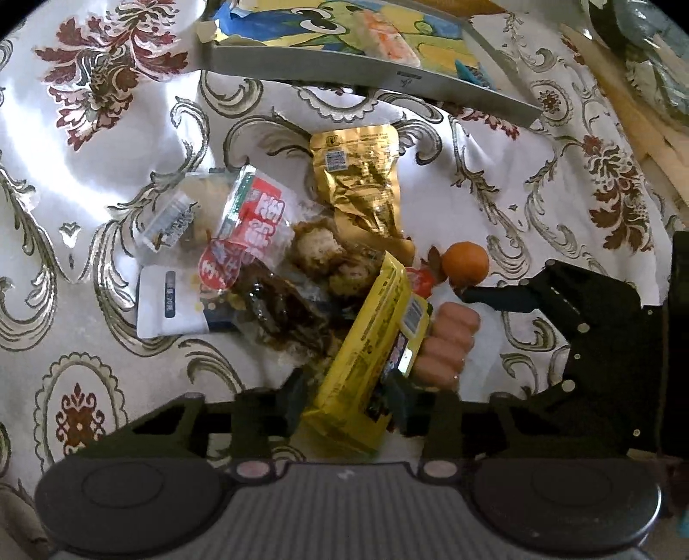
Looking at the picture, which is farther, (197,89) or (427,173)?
(427,173)

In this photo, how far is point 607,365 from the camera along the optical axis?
118 millimetres

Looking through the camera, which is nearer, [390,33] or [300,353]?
[300,353]

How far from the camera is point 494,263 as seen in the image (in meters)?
0.25

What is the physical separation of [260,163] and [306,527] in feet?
0.68

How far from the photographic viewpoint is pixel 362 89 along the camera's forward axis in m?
0.23

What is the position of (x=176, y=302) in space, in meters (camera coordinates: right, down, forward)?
(-0.089, 0.001, 0.150)

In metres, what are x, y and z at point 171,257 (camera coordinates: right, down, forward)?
(-0.100, -0.024, 0.160)

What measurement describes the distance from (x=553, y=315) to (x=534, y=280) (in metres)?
0.03

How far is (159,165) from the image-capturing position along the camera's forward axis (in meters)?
0.17

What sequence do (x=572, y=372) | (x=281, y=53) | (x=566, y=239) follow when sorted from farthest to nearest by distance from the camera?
(x=566, y=239), (x=281, y=53), (x=572, y=372)

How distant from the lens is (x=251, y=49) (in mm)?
176

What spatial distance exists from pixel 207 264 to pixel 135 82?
0.14 meters

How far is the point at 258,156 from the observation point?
0.632 ft

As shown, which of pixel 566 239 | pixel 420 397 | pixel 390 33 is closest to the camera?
pixel 420 397

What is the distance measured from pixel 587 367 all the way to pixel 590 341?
0.68 inches

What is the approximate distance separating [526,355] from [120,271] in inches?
10.52

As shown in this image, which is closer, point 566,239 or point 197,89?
point 197,89

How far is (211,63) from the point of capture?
180 mm

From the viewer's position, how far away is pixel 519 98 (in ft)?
0.96

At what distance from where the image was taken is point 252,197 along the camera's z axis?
0.547ft

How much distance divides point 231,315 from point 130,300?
0.06 m

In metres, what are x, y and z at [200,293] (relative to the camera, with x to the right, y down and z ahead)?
(-0.078, -0.003, 0.157)
